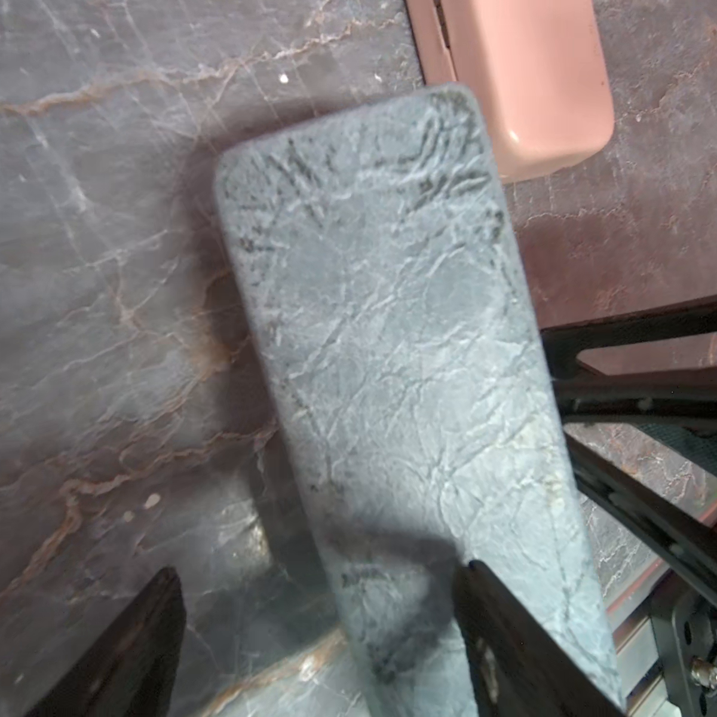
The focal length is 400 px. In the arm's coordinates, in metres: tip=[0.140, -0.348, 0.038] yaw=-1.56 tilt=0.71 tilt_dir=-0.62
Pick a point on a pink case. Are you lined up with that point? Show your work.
Pink case: at (518, 48)
Going straight down, the gripper lands at: (278, 543)
Error right in the picture ≈ 0.074 m
Error up in the picture ≈ 0.151 m
Picture right, in the arm's axes = (cos(yaw), sin(yaw)) = (cos(-1.56), sin(-1.56)) = (0.011, -1.000)
Picture up, in the arm's axes = (-sin(yaw), cos(yaw)) = (1.000, 0.011)
Move = error right * picture right + error up * picture up = 0.074 * (0.011, -1.000) + 0.151 * (1.000, 0.011) = (0.152, -0.072) m
Target = tip + move = (0.140, -0.348) + (0.152, -0.072) = (0.292, -0.420) m
Length of the move = sqrt(0.152^2 + (-0.072)^2) = 0.168 m
Lined up (within 0.02 m)? 0.168 >= 0.02, so no
